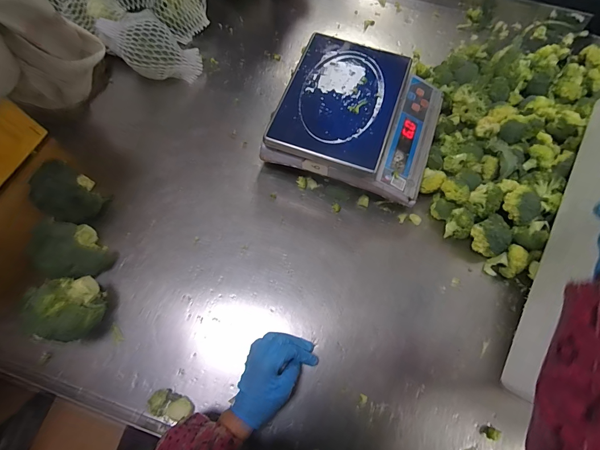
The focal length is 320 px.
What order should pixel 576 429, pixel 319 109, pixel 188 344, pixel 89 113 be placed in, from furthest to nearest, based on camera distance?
pixel 89 113 → pixel 319 109 → pixel 188 344 → pixel 576 429

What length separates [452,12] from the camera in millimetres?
832

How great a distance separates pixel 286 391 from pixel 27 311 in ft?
1.242

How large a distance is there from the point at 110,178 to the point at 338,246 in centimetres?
47.2

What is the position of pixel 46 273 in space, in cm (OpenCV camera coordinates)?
(-40.3, 7.8, 51.2)

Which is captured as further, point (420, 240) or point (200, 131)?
point (200, 131)

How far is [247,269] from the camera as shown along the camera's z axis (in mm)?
583

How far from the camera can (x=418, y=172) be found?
0.607 metres

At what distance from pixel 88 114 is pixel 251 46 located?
15.52 inches

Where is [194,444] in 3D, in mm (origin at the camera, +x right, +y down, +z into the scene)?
(-133, 278, 406)

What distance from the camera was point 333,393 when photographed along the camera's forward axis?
0.515 m

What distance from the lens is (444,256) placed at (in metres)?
0.610

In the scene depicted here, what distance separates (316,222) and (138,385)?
40.4 cm

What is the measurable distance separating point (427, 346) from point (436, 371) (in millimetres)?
40

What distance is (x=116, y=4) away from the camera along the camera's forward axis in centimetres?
67.9

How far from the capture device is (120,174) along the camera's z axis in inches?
25.41

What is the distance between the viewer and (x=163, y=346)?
0.527 metres

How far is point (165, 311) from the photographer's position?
54.8 centimetres

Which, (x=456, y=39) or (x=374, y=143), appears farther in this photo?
(x=456, y=39)

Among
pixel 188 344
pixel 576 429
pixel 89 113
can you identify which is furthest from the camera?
pixel 89 113

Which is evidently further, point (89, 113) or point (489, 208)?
point (89, 113)

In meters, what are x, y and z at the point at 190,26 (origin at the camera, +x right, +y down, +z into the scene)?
(-0.252, -0.456, 0.739)

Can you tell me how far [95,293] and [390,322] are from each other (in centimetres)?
48.4
